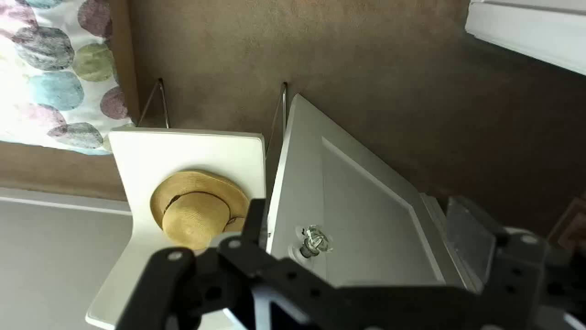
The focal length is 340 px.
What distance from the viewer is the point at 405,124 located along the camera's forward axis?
4.446ft

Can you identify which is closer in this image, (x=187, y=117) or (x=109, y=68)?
(x=109, y=68)

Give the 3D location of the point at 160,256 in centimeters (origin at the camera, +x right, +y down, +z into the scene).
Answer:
(-4.2, 2.8, 10.6)

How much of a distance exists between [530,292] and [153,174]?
103.0cm

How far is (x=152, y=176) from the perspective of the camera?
39.37 inches

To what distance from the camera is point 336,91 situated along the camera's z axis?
4.298ft

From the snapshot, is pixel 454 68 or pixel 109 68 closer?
pixel 109 68

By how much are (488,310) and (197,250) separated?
38.87 inches

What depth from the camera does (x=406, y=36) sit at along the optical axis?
1.197m

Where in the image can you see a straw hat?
(197, 219)

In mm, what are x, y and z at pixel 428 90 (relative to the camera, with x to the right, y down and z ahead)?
(511, -290, 1284)

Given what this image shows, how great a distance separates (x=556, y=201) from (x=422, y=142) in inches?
26.91

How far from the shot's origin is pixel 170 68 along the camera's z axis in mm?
1307

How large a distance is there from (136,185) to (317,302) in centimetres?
105.8

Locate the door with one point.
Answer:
[357,256]

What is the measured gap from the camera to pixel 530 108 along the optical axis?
4.243 ft

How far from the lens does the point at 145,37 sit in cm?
125.4

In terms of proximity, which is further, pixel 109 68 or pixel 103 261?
pixel 103 261

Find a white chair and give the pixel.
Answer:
(229, 149)

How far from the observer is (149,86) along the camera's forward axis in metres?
1.351
